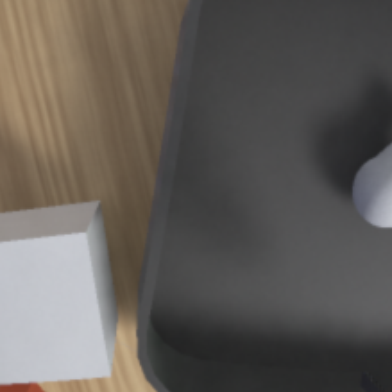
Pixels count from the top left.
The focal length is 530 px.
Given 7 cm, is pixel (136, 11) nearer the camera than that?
no
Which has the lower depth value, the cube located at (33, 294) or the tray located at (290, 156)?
cube
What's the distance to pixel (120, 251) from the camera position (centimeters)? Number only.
16.0
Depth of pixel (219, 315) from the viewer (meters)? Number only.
0.164
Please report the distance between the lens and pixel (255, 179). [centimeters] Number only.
15.7
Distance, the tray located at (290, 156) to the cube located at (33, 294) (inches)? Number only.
3.3
